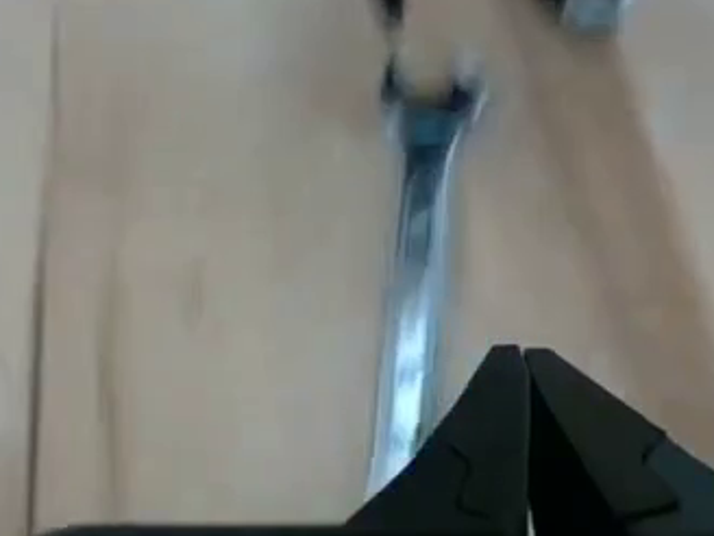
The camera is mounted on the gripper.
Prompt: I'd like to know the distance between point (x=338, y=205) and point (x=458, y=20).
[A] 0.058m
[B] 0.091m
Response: [A]

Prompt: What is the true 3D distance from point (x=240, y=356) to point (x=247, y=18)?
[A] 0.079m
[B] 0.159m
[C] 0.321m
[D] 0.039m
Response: [A]

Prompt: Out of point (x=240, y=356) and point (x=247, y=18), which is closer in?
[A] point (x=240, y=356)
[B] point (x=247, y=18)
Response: [A]

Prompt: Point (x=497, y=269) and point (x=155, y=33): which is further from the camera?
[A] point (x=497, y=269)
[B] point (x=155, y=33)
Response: [B]

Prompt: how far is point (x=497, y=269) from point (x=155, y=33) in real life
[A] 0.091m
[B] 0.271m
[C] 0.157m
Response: [A]

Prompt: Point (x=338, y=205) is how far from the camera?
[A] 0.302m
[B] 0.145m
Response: [B]

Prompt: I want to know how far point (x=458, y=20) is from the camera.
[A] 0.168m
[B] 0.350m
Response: [A]

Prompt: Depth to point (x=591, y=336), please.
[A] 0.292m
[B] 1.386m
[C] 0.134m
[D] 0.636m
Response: [C]

